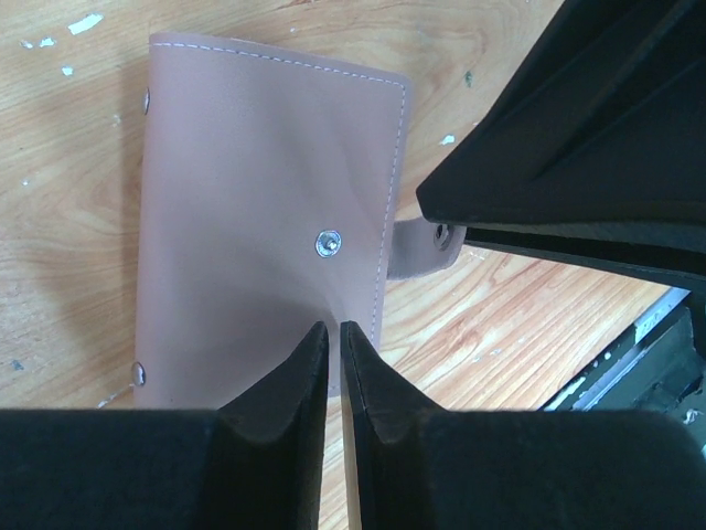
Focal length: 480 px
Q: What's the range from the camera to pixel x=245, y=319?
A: 13.5 cm
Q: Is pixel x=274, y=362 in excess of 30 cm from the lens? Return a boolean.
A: False
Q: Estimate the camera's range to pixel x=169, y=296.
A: 12.4 cm
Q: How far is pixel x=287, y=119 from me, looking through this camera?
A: 12.6 cm
